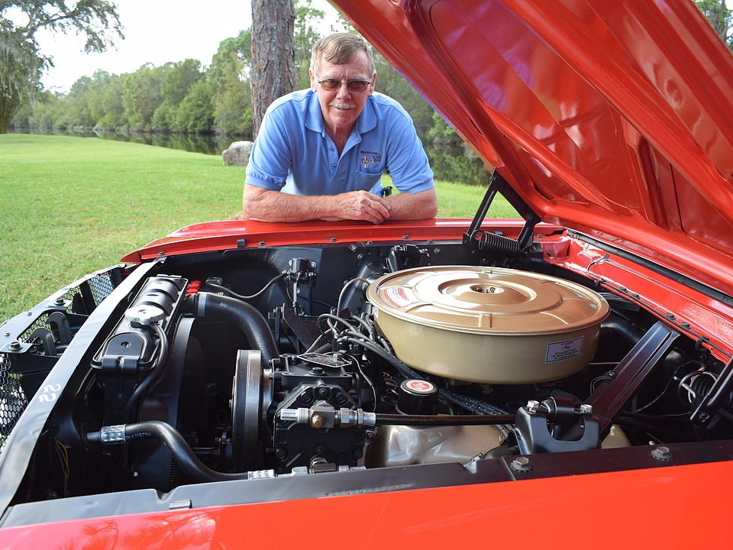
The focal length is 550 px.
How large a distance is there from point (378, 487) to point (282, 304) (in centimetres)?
149

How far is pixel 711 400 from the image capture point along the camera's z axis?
1.16 metres

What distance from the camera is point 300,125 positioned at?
3.03 m

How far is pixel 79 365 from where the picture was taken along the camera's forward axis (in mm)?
1236

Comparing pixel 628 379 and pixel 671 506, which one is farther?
pixel 628 379

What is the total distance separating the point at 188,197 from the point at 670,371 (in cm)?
997

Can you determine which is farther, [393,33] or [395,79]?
[395,79]

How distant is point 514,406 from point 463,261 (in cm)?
101

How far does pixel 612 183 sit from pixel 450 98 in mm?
574

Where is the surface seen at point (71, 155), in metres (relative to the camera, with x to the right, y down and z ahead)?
(-10.31, -4.17, 19.23)

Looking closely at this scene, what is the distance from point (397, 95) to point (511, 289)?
2737 cm

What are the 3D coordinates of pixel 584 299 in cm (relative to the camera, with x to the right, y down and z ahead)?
(67, 7, 167)

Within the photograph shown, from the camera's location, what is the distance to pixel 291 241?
2.36m

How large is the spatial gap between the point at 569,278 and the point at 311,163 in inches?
62.4

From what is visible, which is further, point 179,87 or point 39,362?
point 179,87

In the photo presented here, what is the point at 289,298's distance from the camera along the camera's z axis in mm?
2310

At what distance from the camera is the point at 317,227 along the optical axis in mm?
2460

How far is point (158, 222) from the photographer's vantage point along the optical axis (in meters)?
8.14

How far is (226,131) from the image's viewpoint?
37358 millimetres

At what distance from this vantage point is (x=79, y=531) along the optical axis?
2.63ft

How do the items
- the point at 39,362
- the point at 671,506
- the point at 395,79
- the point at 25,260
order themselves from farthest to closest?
the point at 395,79
the point at 25,260
the point at 39,362
the point at 671,506

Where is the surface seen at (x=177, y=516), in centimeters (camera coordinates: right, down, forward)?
(-29, 37, 84)

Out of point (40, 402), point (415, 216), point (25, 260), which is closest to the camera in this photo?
point (40, 402)
